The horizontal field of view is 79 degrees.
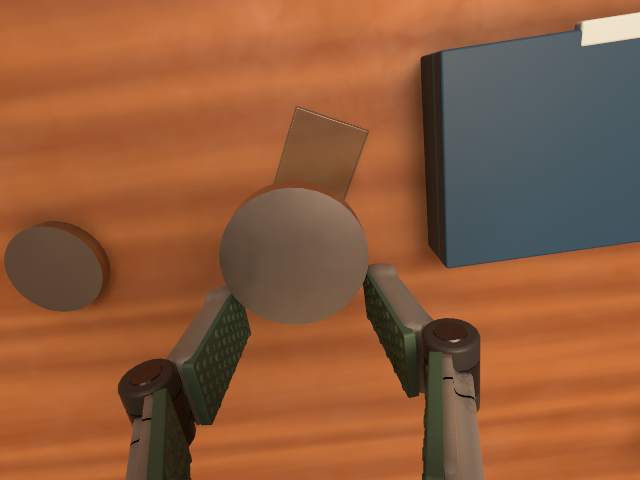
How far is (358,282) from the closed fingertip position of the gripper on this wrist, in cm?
2.5

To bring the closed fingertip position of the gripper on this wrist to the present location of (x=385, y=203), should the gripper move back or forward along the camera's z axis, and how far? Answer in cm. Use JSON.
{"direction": "forward", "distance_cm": 14.6}

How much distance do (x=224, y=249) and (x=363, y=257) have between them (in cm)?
5.2

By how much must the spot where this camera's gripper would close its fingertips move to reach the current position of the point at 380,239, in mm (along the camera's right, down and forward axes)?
(54, -29, 156)

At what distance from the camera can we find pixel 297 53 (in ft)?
0.86

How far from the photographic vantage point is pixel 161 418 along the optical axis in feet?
0.32

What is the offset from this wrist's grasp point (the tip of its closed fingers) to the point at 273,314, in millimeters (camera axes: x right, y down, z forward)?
(-12, 0, -1)

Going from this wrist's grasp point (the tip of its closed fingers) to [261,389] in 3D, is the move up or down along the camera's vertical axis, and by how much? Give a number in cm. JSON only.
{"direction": "down", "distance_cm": 11.0}

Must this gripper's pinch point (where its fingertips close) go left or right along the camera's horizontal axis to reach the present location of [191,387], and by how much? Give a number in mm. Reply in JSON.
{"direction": "left", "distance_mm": 33}

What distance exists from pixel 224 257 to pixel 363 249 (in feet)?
0.17

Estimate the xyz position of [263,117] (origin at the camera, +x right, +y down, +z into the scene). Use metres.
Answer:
(-0.040, -0.087, 0.276)

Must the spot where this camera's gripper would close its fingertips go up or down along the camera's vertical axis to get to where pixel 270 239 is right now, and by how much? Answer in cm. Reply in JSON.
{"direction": "up", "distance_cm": 2.9}

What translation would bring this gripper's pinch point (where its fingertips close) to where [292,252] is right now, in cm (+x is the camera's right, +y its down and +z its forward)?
(-0.4, -2.4, -1.0)

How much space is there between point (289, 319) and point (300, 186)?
0.05m

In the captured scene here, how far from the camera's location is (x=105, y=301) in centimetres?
32.4

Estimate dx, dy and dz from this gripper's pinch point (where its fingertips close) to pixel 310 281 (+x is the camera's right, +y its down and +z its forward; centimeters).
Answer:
(0.2, -1.3, -0.6)

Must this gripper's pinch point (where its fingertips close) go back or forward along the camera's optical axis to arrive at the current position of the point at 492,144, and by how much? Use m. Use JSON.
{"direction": "forward", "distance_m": 0.087}

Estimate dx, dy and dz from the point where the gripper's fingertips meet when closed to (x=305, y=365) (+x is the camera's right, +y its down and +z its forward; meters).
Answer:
(-0.007, 0.085, 0.198)

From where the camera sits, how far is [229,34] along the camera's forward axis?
0.26 metres

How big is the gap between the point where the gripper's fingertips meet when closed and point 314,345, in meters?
0.20
